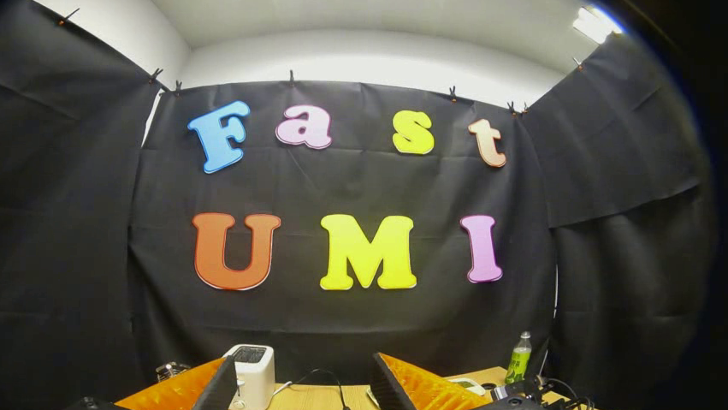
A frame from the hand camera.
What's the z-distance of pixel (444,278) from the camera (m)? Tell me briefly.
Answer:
The z-distance from the camera to pixel (444,278) is 0.932 m.
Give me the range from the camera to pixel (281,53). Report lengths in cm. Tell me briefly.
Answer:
Measured from the camera, pixel (281,53) is 154.2 cm away.
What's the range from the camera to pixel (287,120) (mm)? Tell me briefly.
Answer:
The camera sees pixel (287,120) at a depth of 1064 mm.
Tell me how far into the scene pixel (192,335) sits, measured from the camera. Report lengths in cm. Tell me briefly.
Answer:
The camera is separated from pixel (192,335) by 67.4 cm.
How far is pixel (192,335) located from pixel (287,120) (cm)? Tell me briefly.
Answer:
The estimated distance from pixel (287,120) to pixel (192,335) is 100.6 cm.
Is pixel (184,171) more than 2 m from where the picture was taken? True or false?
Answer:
False.
